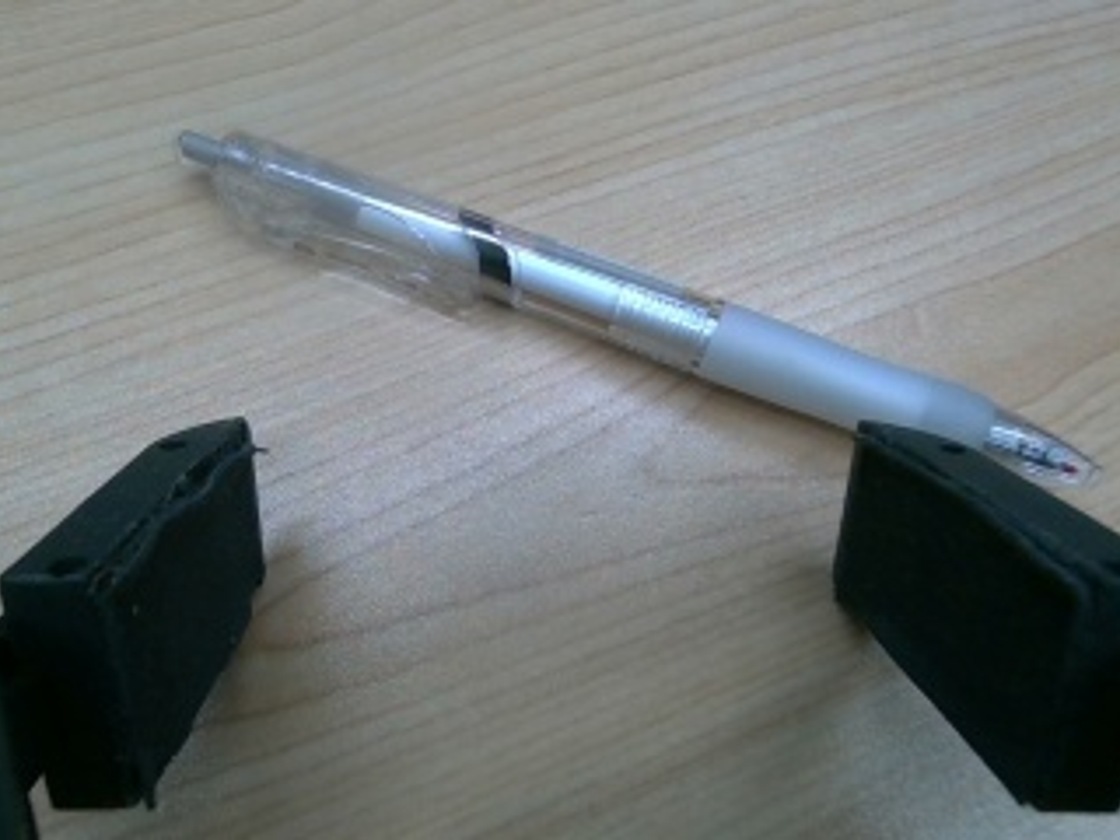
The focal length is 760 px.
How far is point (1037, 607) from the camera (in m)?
0.063
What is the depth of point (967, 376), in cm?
12.0
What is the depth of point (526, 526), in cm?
10.8
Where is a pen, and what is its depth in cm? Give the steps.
Position in the image: (418, 243)
Endpoints: (211, 175), (1091, 480)
Size in pixels = sqrt((1091 - 211)**2 + (480 - 175)**2) = 931 px
Actual size ~ 14.7 cm
Distance = focal length * actual size / size in pixels = 760 * 14.7 / 931 = 12.0 cm
